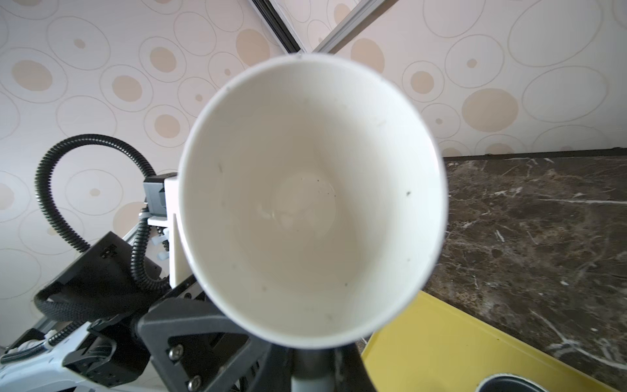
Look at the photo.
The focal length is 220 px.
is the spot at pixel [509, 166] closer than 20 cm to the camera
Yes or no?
No.
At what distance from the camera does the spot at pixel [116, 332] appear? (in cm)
19.0
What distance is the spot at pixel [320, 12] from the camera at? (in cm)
58.7
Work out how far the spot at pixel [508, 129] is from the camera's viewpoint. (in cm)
49.1
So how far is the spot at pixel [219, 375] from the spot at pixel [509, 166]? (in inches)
24.3
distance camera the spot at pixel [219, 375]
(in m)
0.127
